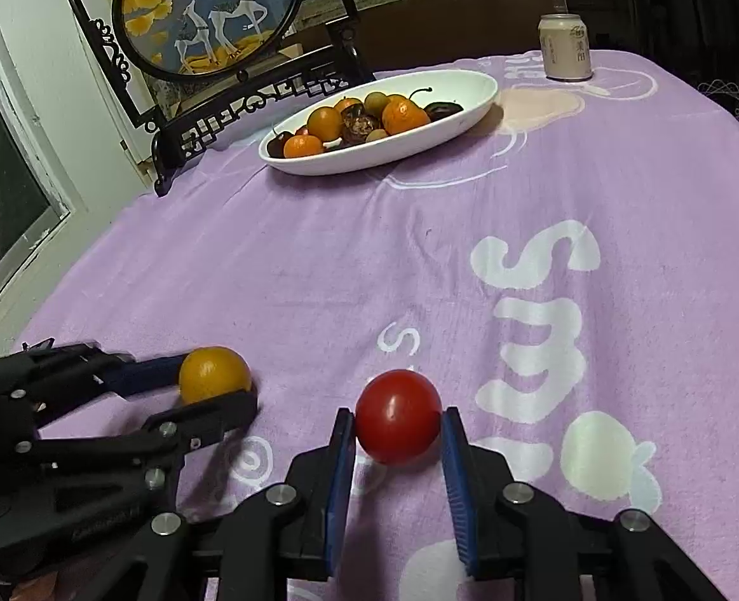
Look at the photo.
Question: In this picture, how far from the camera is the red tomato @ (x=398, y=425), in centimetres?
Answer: 11.4 cm

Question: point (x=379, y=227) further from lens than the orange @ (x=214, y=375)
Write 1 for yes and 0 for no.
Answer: 1

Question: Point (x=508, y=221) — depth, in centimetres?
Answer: 21.7 cm

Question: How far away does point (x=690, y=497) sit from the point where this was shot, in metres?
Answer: 0.082 m

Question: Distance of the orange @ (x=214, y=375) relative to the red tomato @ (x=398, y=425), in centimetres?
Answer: 9.4 cm

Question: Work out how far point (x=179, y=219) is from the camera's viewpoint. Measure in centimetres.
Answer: 41.2 cm

